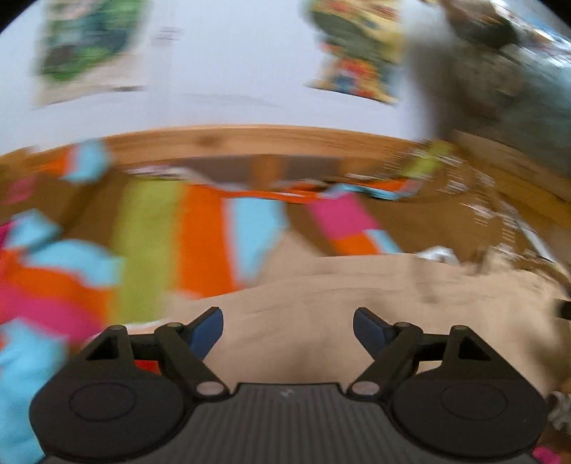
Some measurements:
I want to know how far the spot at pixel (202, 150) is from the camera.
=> Depth: 0.46 m.
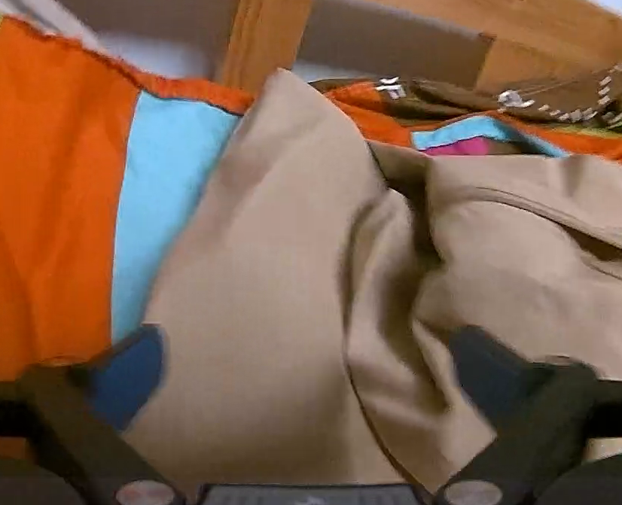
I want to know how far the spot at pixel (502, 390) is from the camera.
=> Depth: 0.11 m.
